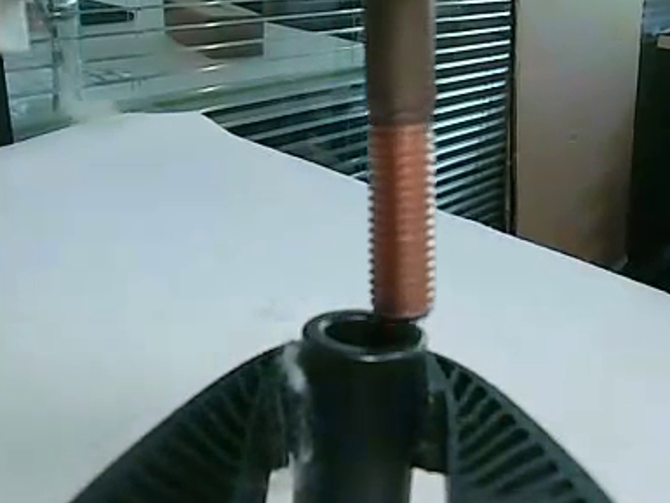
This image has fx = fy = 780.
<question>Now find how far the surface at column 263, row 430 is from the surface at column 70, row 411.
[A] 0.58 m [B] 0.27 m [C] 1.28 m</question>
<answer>[B]</answer>
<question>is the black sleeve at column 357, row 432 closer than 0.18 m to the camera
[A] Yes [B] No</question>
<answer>[A]</answer>
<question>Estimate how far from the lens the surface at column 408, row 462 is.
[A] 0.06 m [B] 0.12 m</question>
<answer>[B]</answer>
